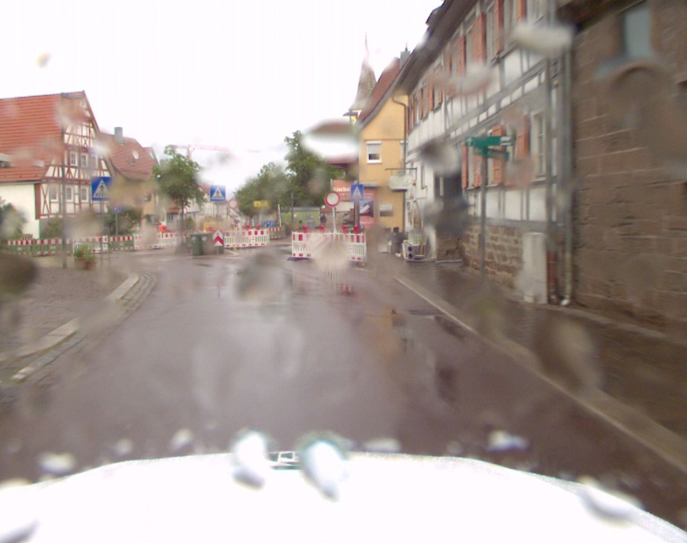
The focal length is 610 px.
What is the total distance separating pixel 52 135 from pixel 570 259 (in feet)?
139

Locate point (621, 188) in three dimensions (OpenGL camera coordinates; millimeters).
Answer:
(3867, 1200, -8933)

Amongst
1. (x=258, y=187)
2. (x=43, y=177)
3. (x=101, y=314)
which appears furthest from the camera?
(x=258, y=187)

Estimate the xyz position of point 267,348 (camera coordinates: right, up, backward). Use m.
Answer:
(-0.95, -0.89, -7.29)

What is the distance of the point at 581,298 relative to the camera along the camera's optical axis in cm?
1015

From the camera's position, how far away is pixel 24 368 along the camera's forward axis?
615cm

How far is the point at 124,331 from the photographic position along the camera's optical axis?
8.19 meters

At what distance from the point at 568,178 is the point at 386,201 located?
81.3 ft

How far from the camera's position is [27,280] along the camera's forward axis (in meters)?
13.8

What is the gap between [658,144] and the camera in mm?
8133

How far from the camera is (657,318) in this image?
8.34 metres

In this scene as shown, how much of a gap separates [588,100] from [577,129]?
496 mm

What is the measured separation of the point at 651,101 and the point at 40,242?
110ft

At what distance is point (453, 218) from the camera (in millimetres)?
20480

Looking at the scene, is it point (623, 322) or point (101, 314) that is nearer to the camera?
point (623, 322)

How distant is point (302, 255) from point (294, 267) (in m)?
3.95

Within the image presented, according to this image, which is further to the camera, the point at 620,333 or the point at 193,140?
the point at 193,140

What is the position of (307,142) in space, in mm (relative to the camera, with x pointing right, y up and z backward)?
(-4921, 16420, -75958)

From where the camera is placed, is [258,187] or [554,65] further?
[258,187]

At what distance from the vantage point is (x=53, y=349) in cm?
704

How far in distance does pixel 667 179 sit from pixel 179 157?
26.6m

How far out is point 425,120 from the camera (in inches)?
859

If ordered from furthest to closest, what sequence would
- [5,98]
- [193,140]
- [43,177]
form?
[5,98]
[43,177]
[193,140]
